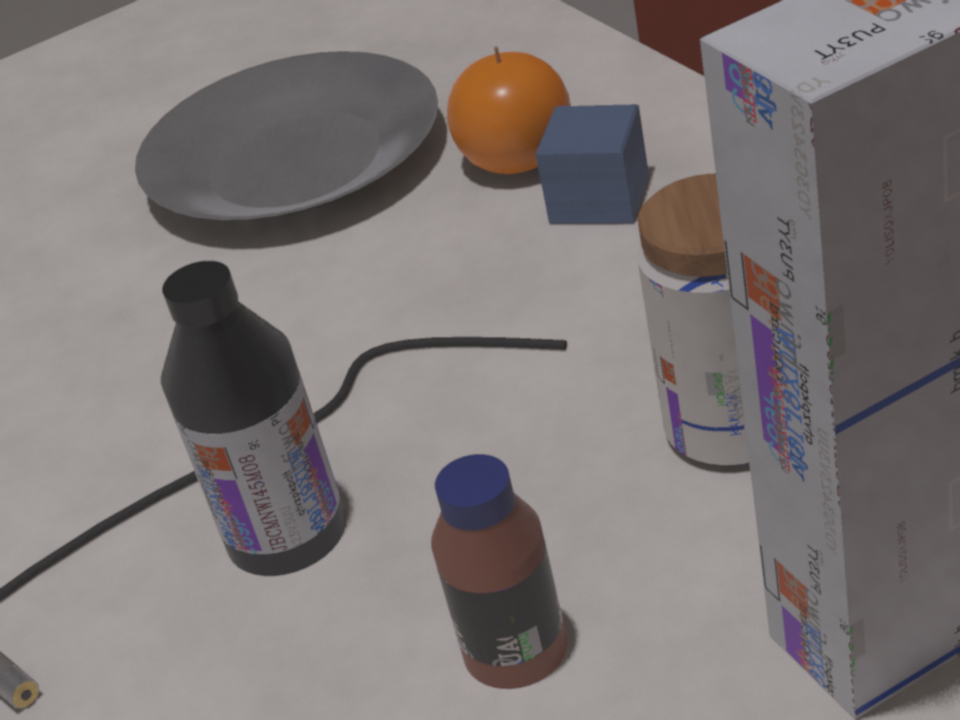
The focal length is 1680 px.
**I'm about to grab the bottle located at x=496, y=575. How wide is it (millimeters)? No need to be exact.**
44 mm.

**how far away is the battery from the camera in this shot
Answer in millimeters. No need to be exact.**
740 mm.

**I'd like to know the distance between the battery located at x=16, y=684 and the bottle located at x=496, y=575. Answer in millimeters. No need to be exact.**
232 mm.

